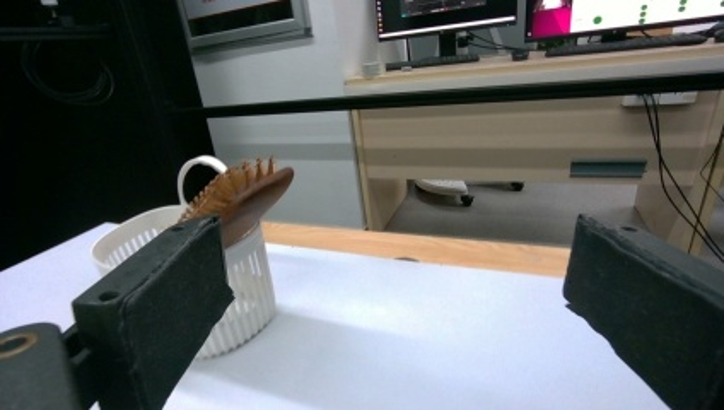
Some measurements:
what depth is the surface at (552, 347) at 0.3 metres.
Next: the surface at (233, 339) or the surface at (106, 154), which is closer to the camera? The surface at (233, 339).
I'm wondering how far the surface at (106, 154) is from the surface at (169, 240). 1.7 metres.
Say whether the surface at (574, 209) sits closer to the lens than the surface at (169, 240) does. No.
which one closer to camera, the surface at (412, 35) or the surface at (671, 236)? The surface at (671, 236).
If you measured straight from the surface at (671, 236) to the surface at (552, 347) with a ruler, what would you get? 1.4 metres.
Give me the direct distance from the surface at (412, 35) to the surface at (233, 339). 1.6 metres.
